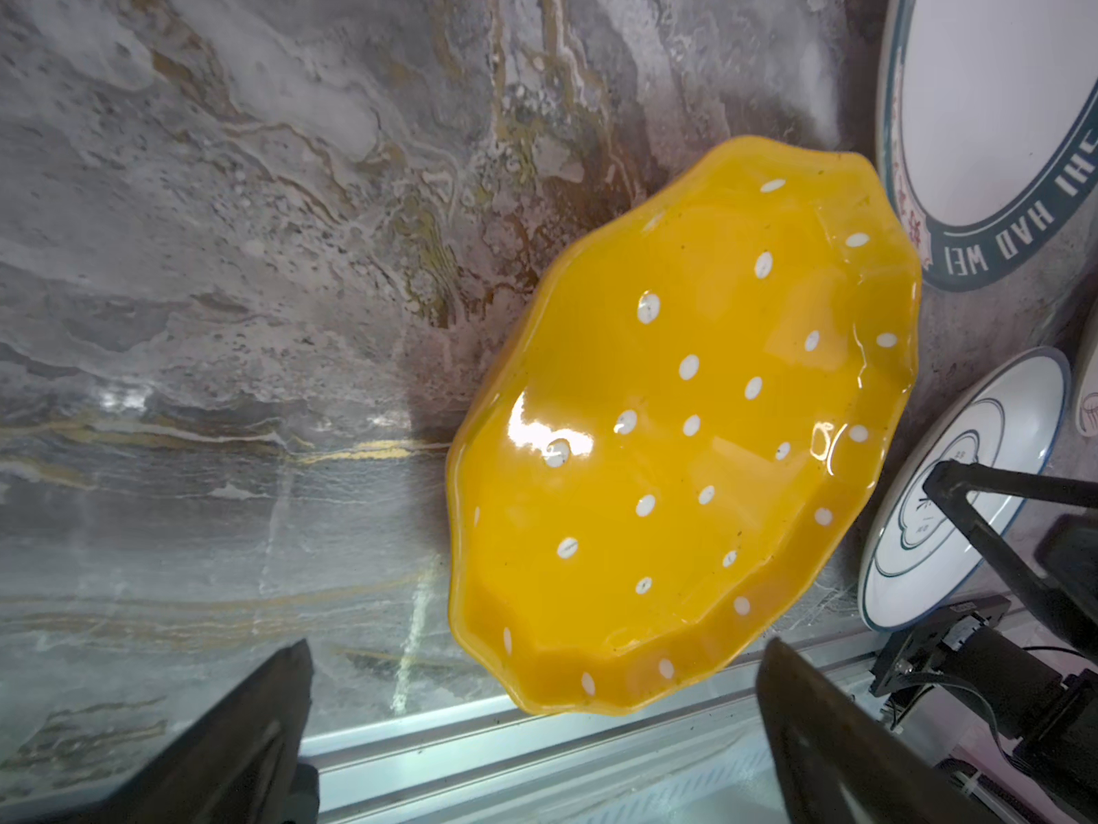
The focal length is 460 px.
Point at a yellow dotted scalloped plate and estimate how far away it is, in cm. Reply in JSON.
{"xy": [664, 461], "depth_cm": 16.8}
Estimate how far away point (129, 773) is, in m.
0.133
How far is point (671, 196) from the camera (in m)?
0.111
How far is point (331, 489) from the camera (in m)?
0.127
